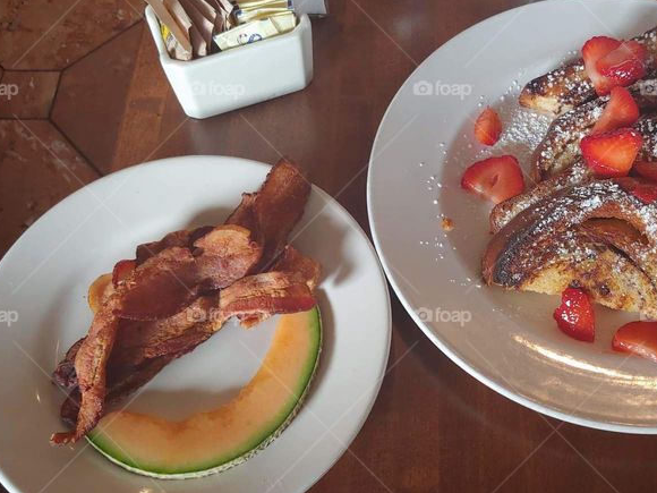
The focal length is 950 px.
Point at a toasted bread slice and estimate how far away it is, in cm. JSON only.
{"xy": [604, 254], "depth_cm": 49.4}
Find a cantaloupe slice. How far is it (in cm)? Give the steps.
Pixel: (225, 419)
Edge pixels: (124, 467), (321, 349)
Size in pixels = √((321 − 124)² + (467 − 349)²) = 230 px
True size ≈ 11.0 cm
Distance = focal length × true size / size in pixels = 950 × 11.0 / 230 = 45.4 cm
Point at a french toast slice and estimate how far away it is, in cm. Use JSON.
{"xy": [655, 149], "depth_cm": 51.1}
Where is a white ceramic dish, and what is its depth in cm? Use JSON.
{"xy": [526, 323], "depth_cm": 49.2}
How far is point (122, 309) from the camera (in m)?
0.457
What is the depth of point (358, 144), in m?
0.570
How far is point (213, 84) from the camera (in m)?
0.552
